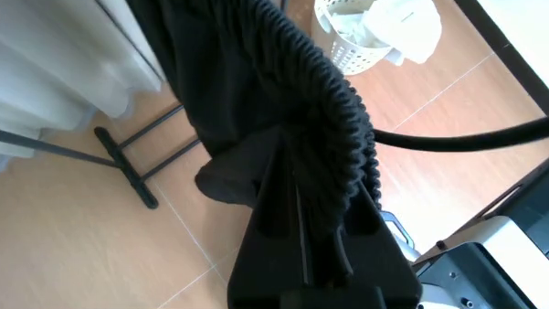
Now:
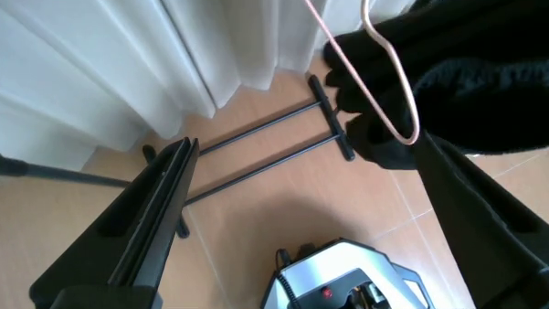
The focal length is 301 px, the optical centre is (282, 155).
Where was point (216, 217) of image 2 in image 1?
[181, 184]
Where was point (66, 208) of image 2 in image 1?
[29, 205]
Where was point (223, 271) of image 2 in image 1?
[198, 232]
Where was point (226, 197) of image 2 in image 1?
[187, 163]
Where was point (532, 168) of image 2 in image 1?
[470, 84]
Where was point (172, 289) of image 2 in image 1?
[152, 260]
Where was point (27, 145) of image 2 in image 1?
out of view
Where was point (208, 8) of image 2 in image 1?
out of view
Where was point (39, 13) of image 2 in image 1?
out of view
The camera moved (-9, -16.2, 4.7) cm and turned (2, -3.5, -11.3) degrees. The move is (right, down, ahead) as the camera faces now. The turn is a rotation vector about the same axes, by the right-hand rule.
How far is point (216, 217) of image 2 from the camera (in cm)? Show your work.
In image 1: (181, 184)
Lens distortion: small
With the camera's turn undone = (181, 184) rotated by (-2, 3.5, 11.3) degrees = (196, 176)
Disparity in y = 176 - 217 = -41 px
Pixels from centre = 176 - 155 = 21 px
Depth = (focal length * move down - pixels from centre * move ahead) / disparity = (301 * (-16.2) - 21 * 4.7) / (-41) = (-4876.2 - 98.7) / (-41) = -4974.9 / (-41) = 121.3 cm
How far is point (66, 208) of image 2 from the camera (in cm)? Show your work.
In image 1: (29, 205)
Lens distortion: small
With the camera's turn undone = (29, 205) rotated by (-2, 3.5, 11.3) degrees = (52, 166)
Disparity in y = 166 - 208 = -42 px
Pixels from centre = 166 - 155 = 11 px
Depth = (focal length * move down - pixels from centre * move ahead) / disparity = (301 * (-16.2) - 11 * 4.7) / (-42) = (-4876.2 - 51.7) / (-42) = -4927.9 / (-42) = 117.3 cm
